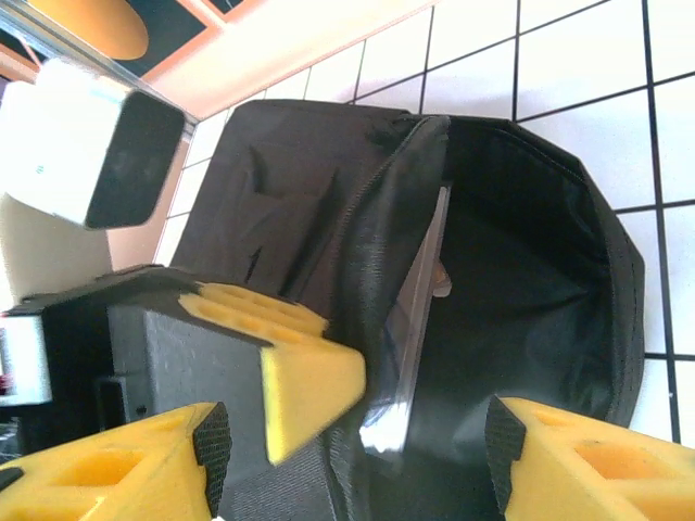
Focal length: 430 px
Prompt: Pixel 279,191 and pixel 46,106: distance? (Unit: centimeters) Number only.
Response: 26.1

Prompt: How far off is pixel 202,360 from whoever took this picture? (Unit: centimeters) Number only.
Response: 11.8

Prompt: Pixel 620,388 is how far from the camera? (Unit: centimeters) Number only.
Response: 22.1

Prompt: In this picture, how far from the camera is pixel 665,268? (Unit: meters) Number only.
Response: 0.270

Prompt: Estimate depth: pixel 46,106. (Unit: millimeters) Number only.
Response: 114

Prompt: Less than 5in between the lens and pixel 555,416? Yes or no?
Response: yes

